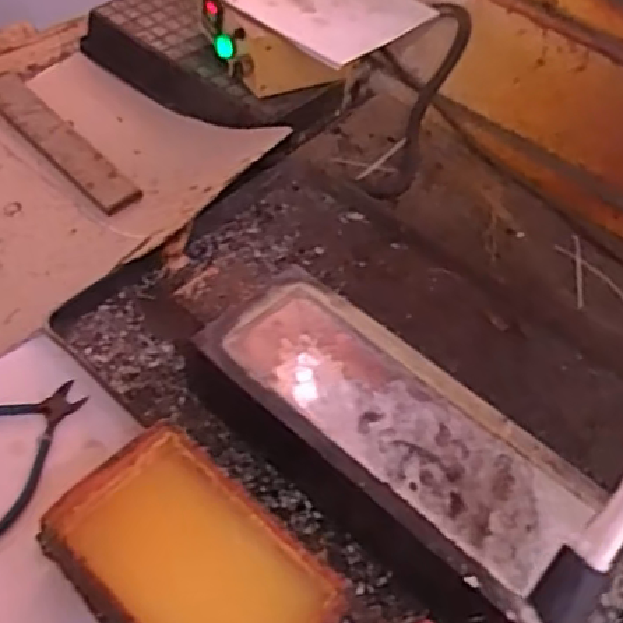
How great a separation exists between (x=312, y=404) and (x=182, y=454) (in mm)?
112

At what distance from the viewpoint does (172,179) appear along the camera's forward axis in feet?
3.007

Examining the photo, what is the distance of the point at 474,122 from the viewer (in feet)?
3.476

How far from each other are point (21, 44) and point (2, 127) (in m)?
0.190

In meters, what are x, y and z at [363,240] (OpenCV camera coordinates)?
(0.057, -0.081, 0.906)

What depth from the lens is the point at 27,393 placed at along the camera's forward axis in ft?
2.270

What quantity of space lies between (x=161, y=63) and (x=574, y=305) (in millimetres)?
587

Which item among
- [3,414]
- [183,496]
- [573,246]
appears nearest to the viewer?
[183,496]

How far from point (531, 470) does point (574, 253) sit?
1.284 feet

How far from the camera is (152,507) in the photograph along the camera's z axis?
0.603 metres

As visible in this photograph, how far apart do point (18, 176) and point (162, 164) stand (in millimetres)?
175

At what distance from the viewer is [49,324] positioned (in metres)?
0.731

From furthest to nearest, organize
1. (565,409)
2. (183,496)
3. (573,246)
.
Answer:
(573,246), (565,409), (183,496)

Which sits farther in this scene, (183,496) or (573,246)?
(573,246)

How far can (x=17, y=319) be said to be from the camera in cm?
77.3

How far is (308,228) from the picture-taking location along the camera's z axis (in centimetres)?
90.2

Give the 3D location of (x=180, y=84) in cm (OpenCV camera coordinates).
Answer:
(-17.2, -30.0, 100.9)

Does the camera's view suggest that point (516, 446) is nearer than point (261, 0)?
Yes

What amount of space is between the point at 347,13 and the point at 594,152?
344mm

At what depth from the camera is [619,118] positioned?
3.145ft

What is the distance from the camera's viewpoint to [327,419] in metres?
0.643

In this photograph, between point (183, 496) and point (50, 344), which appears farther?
point (50, 344)

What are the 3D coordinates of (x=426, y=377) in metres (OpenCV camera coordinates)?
(0.096, 0.056, 0.701)
